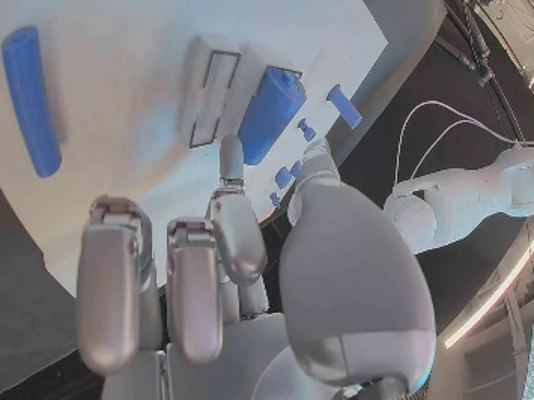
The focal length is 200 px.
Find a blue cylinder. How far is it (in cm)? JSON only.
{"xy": [279, 96], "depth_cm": 11.7}
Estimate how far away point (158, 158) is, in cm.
12.4
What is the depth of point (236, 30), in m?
0.097
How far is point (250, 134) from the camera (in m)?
0.138
